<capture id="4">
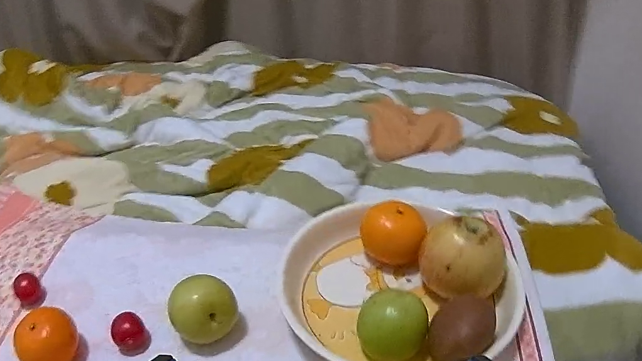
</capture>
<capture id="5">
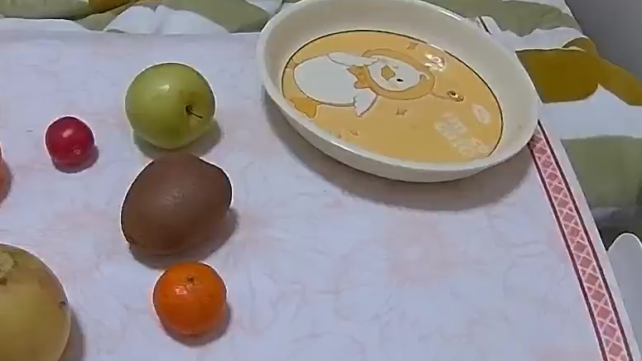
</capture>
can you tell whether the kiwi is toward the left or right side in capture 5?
left

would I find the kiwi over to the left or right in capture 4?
right

